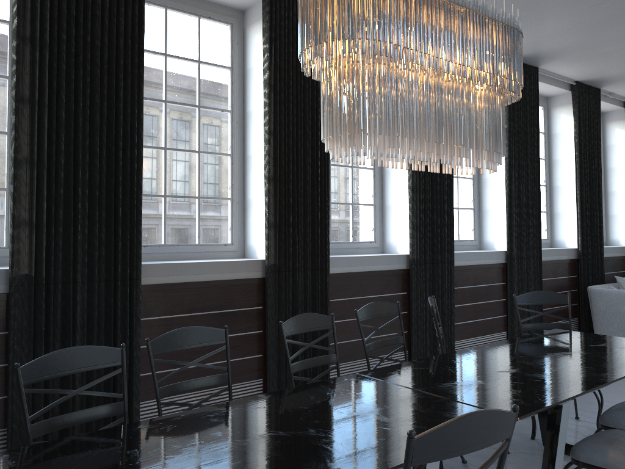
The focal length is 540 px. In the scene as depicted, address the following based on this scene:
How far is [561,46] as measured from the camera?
5.55 m

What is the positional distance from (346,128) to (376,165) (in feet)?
10.3

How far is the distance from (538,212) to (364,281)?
2720 mm

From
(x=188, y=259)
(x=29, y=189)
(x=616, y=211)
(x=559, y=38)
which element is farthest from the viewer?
(x=616, y=211)

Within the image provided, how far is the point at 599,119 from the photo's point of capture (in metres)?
7.10

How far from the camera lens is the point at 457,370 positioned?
2.74 m

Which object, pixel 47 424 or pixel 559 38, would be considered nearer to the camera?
pixel 47 424

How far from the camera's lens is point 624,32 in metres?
5.18

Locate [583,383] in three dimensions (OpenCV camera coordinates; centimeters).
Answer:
(124, 78, 248)

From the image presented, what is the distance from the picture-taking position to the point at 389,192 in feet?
16.9

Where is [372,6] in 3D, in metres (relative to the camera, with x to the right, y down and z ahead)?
(0.22, -0.75, 1.97)

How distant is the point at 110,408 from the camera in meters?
2.14

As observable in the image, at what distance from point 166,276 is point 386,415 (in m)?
1.96

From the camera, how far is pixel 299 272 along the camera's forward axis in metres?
4.07

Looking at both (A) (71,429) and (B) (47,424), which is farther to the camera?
(A) (71,429)

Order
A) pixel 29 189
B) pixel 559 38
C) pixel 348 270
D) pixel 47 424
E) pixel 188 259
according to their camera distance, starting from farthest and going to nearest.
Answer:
pixel 559 38
pixel 348 270
pixel 188 259
pixel 29 189
pixel 47 424

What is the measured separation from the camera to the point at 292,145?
162 inches

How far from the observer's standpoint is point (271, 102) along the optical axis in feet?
13.1

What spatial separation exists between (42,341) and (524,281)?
480cm

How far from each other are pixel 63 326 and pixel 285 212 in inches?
66.0

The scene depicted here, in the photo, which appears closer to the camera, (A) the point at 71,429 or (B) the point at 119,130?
(A) the point at 71,429

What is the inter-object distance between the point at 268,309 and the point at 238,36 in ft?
7.11

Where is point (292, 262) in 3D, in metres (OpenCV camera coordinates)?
(-0.15, 0.38, 4.07)
